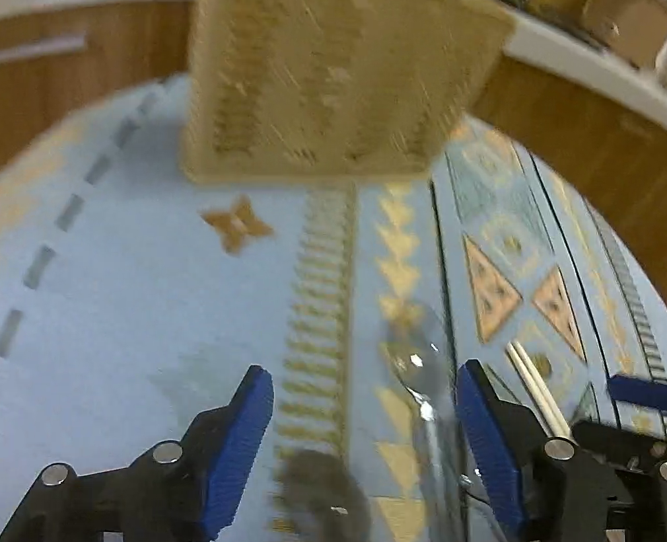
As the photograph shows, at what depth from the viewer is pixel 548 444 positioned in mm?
72

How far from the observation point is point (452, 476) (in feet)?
0.56

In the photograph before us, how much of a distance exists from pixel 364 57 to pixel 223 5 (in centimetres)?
8.1

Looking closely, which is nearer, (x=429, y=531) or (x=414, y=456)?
(x=429, y=531)

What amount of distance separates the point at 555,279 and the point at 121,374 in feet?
0.97

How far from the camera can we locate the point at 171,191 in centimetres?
23.4

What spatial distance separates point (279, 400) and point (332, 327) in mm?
49

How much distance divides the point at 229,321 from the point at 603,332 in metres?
0.27

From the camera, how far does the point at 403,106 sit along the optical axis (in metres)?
0.23

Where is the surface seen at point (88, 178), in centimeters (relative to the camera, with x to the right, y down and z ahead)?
(-16.0, -5.9, 22.3)

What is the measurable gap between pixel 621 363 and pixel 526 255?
0.381 ft

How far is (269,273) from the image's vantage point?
0.712ft

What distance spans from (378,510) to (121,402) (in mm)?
122

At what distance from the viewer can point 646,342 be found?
0.27 m

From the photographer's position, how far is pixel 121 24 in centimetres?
30.8

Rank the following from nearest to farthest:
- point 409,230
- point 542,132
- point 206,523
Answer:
point 206,523, point 409,230, point 542,132

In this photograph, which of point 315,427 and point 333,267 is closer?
point 315,427

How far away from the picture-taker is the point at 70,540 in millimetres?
52

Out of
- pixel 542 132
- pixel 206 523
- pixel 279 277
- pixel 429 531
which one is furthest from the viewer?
pixel 542 132

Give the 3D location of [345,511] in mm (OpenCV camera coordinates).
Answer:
(3, 103, 152)

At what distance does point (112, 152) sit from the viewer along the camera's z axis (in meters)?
0.24

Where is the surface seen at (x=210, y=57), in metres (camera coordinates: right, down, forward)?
(-0.064, -0.107, 0.178)

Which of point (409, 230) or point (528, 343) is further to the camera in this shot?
point (409, 230)
